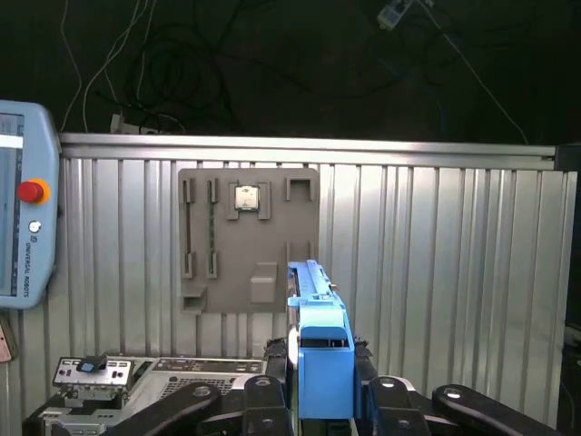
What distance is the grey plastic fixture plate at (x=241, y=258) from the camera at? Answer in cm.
53.9
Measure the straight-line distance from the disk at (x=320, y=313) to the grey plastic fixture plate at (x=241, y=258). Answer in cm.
40.2
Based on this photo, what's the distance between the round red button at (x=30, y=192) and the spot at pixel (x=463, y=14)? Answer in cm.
145.2
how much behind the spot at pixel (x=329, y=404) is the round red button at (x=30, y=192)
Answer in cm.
35.2
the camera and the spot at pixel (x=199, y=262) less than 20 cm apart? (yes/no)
No.
